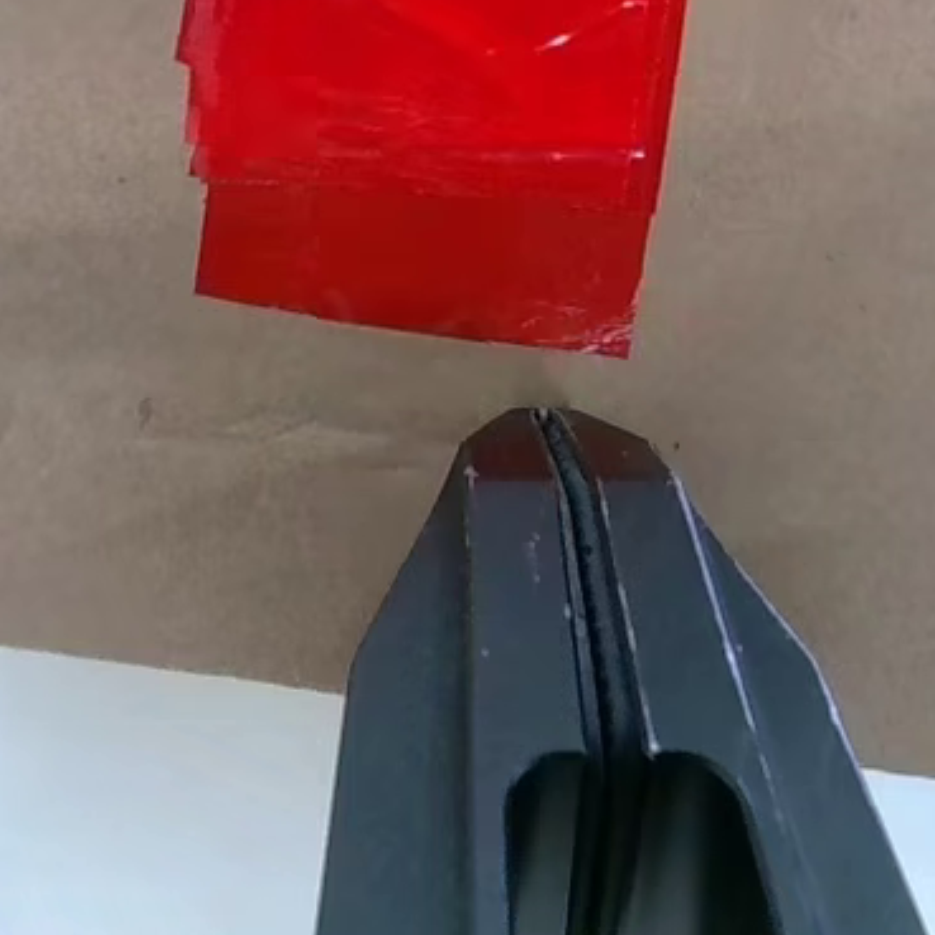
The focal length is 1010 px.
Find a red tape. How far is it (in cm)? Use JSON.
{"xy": [432, 29], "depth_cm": 9.6}
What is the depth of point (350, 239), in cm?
10.1
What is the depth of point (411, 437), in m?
0.102
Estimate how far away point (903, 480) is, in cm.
10.6
